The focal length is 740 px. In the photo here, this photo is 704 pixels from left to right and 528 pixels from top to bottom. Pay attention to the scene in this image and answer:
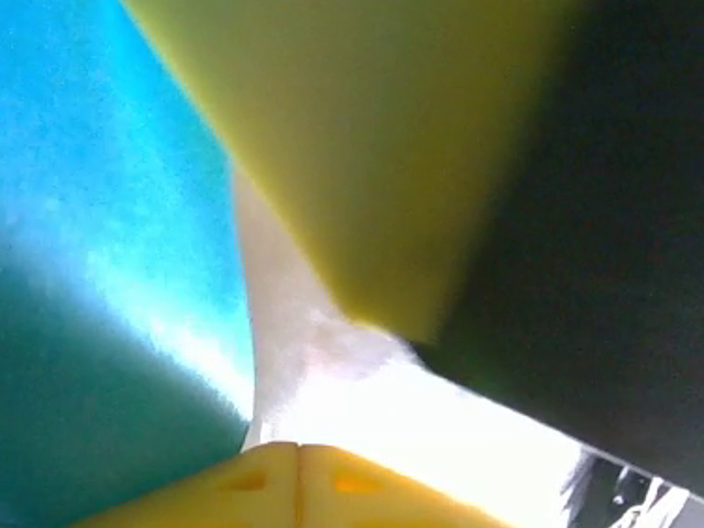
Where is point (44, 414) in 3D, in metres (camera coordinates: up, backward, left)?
(-0.014, -0.068, 0.029)

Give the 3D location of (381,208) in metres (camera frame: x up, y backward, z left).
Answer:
(0.003, -0.038, -0.001)

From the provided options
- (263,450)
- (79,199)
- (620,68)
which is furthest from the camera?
(263,450)

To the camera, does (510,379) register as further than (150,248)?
No

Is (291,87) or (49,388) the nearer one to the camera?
(291,87)

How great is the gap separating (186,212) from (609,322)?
4.4 centimetres

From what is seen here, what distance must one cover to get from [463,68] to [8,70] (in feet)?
0.12

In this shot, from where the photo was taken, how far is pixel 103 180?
0.206 feet

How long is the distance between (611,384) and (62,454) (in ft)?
0.17

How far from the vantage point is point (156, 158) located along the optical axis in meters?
0.07

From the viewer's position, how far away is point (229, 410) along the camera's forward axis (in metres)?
0.09

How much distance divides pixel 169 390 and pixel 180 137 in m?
0.03

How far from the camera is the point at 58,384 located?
0.07m

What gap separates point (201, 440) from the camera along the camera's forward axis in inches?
3.47

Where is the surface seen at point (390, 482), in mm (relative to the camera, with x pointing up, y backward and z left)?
(-23, -82, -4)

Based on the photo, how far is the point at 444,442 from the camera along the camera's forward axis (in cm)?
16.1

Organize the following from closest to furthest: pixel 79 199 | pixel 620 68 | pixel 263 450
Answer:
1. pixel 620 68
2. pixel 79 199
3. pixel 263 450

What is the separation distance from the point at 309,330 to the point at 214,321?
20 mm

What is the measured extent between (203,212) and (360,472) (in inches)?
1.35

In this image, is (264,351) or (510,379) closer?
(510,379)

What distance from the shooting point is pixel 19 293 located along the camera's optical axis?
2.39 inches

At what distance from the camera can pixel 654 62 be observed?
2.8cm

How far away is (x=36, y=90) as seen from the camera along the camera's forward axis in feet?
0.18
